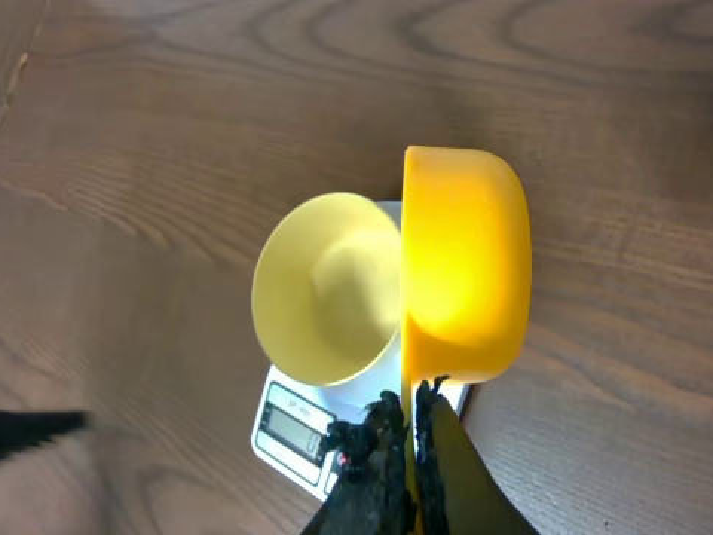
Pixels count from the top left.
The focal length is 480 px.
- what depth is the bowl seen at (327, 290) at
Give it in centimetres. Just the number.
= 34.9
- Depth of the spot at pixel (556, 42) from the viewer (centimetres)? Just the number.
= 33.4
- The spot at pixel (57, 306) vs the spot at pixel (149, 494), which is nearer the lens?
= spot at pixel (149, 494)
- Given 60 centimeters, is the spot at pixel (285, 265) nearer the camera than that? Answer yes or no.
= Yes
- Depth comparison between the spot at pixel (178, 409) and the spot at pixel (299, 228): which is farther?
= spot at pixel (178, 409)
